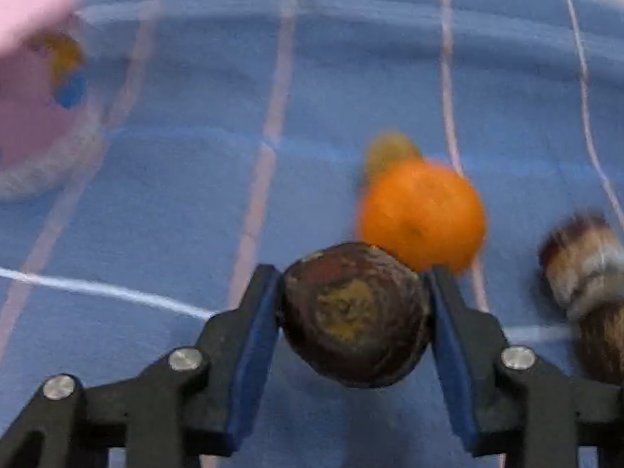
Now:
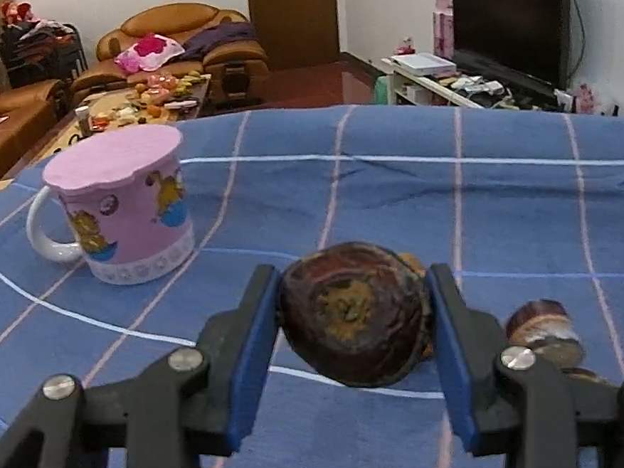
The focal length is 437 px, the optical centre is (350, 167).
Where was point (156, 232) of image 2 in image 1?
[48, 119]
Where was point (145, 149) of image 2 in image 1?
[28, 2]
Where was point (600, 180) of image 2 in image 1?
[600, 60]
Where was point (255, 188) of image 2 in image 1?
[175, 44]
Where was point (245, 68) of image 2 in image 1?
out of view
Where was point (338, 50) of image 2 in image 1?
out of view
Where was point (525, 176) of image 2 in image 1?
[521, 47]
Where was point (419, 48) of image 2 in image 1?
out of view
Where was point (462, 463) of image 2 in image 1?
hidden
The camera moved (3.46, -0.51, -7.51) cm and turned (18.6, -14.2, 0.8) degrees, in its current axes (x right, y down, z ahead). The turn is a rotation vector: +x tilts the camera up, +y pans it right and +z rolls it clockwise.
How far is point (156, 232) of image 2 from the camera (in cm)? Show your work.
Same point in image 1: (48, 119)
Lens distortion: too large to triangulate
Depth by eye ≈ 25.7 cm
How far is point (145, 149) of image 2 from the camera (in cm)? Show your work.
Same point in image 1: (28, 2)
Lens distortion: too large to triangulate
Depth by eye ≈ 25.9 cm
